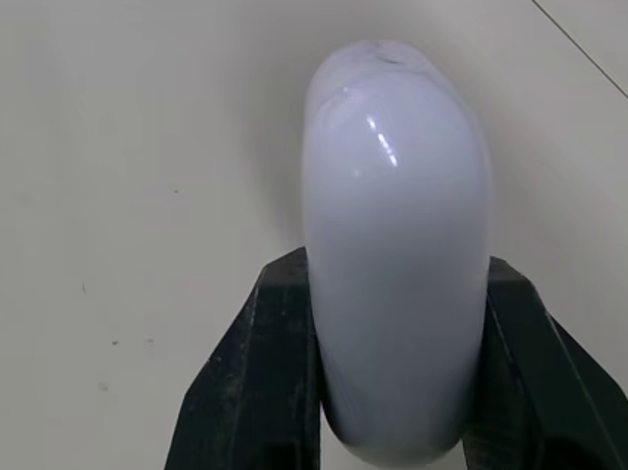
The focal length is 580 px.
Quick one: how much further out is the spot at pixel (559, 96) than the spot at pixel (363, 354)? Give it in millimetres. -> 170
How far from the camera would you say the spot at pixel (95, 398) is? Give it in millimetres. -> 161
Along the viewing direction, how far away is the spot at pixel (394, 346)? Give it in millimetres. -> 63
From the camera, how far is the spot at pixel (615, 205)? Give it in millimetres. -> 203
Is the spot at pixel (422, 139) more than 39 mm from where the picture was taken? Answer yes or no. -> yes
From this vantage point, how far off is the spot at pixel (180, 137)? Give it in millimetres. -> 217
